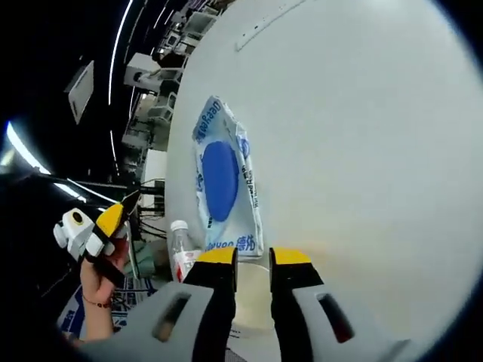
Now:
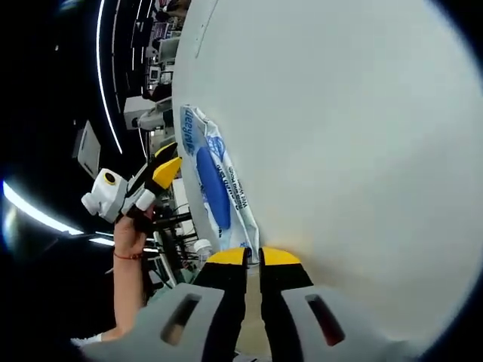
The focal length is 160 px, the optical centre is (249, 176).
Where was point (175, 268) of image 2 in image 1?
[134, 238]
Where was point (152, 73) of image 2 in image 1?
[171, 39]
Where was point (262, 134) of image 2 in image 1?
[293, 158]
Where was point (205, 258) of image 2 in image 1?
[181, 240]
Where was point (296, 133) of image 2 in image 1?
[323, 170]
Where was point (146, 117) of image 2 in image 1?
[146, 78]
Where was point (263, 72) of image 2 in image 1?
[314, 114]
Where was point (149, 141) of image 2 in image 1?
[138, 103]
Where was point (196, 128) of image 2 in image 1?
[219, 121]
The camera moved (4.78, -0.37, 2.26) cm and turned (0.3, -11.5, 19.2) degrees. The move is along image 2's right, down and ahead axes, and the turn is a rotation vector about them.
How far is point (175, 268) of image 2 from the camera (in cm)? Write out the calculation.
Match in image 1: (134, 238)
Lens distortion: too large to triangulate
Estimated depth ≈ 45.5 cm
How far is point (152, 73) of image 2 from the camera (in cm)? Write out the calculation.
Match in image 1: (171, 39)
Lens distortion: too large to triangulate
Estimated depth ≈ 236.4 cm
